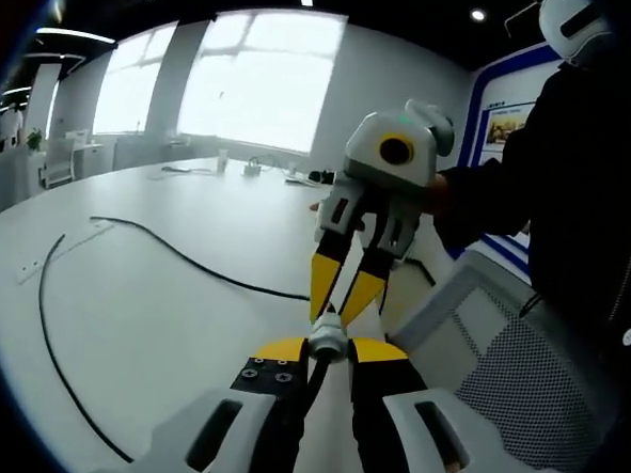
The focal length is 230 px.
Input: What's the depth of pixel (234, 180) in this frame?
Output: roughly 101.6 cm
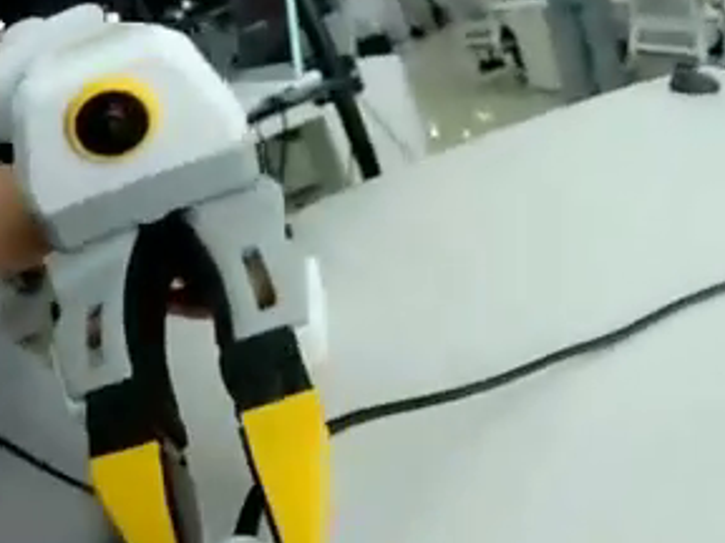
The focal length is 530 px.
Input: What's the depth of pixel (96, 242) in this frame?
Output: roughly 17.4 cm
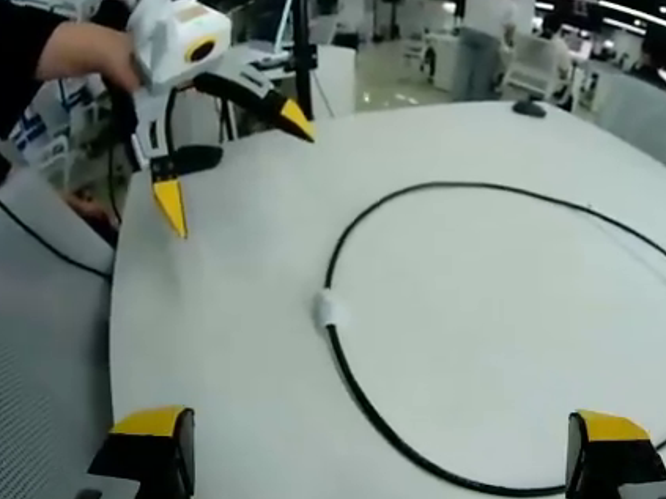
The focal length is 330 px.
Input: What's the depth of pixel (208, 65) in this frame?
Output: roughly 24.8 cm
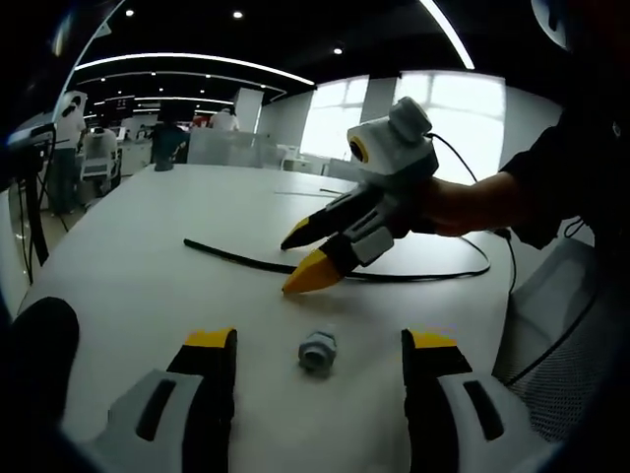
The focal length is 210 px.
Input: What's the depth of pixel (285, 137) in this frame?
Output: roughly 531.6 cm
